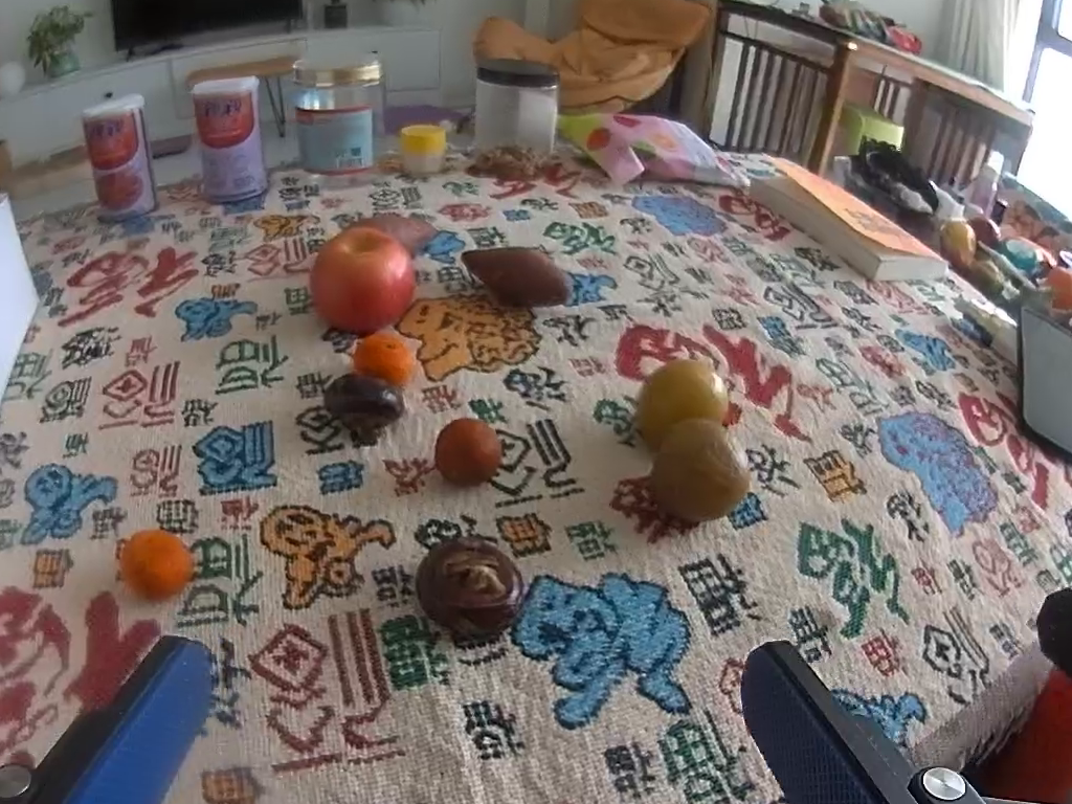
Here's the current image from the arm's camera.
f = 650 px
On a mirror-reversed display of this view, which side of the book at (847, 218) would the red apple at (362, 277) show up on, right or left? right
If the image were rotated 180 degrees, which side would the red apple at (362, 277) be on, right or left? right
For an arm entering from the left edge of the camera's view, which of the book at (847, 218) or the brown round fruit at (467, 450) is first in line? the brown round fruit
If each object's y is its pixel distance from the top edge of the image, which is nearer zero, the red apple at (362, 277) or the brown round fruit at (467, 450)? the red apple
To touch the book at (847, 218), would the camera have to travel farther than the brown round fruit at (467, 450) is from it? yes
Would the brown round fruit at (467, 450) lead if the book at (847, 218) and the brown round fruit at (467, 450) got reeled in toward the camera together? yes
